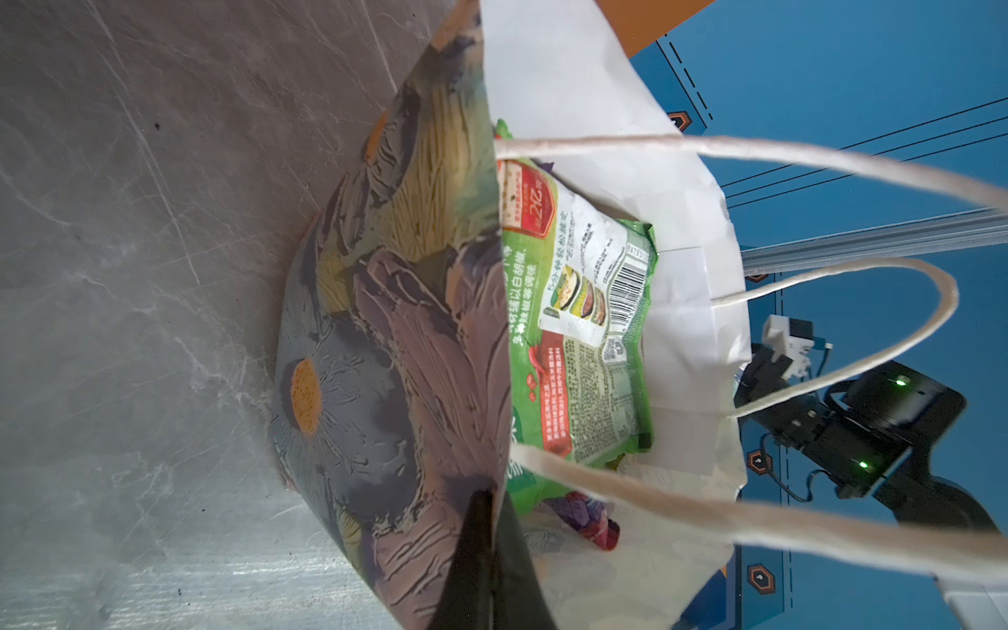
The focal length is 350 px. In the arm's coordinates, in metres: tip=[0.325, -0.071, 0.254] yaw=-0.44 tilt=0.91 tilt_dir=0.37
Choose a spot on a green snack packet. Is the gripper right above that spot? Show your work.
Green snack packet: pixel (579, 328)
Where the gripper would land: (290, 414)
Error right in the image ≈ 0.076 m
Error up in the image ≈ 0.051 m
Image right, in the arm's axes = (cos(yaw), sin(yaw)) = (cos(-0.44), sin(-0.44)) = (0.905, -0.426)
Image up, in the arm's axes = (-sin(yaw), cos(yaw)) = (0.426, 0.905)
Move = error right × image right + error up × image up = 0.076 × (0.905, -0.426) + 0.051 × (0.426, 0.905) = (0.091, 0.014) m
New position = tip + move = (0.325, -0.071) + (0.091, 0.014) = (0.416, -0.057) m
Distance to move = √(0.091² + 0.014²) = 0.092 m
Lined up (within 0.02 m)? 0.092 ≥ 0.02, so no
